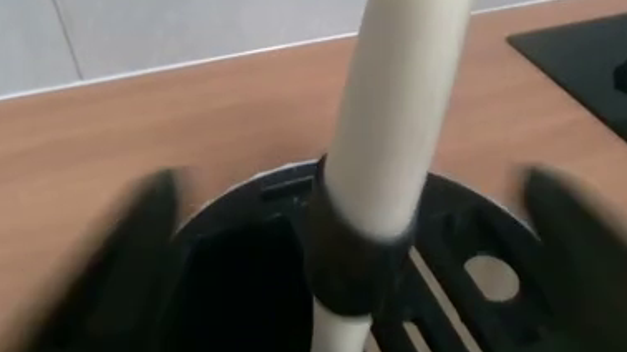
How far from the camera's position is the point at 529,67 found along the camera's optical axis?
0.564m

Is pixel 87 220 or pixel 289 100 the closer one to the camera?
pixel 87 220

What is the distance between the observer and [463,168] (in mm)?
444

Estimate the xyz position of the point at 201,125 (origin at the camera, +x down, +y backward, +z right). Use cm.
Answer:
(-4.9, -52.7, -10.9)

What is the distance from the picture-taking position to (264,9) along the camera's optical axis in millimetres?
610

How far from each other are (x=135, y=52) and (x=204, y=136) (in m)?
0.156

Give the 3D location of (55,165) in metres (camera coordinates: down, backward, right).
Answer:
(-0.009, -0.475, -0.228)

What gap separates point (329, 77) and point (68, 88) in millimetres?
274

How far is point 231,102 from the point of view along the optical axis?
1.831 feet

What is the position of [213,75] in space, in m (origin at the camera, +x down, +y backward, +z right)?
(-0.109, -0.594, -0.110)

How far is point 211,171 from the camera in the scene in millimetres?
477

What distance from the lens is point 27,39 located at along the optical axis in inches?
21.50

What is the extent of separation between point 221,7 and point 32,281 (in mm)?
353

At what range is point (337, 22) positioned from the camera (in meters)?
0.651

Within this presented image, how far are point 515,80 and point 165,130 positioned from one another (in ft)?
1.142

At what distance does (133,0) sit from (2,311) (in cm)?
33.7

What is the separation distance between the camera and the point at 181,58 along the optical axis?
61.3 centimetres

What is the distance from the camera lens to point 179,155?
0.494m

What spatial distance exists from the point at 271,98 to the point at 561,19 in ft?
1.216

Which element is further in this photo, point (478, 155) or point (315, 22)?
point (315, 22)
